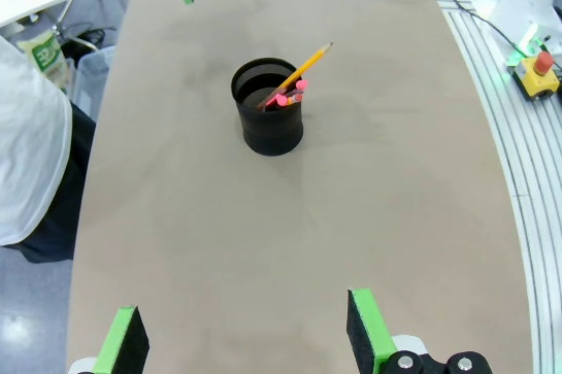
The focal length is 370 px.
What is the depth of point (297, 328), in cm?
41.0
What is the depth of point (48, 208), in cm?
70.9
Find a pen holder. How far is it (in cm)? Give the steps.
Pixel: (271, 133)
Opposite edges: (260, 58), (274, 154)
Size in the image = √((274 - 260)² + (154 - 58)²) = 97 px
True size ≈ 12.5 cm
Distance from the camera = focal length × true size / size in the image = 370 × 12.5 / 97 = 47.7 cm
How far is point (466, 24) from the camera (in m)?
0.688
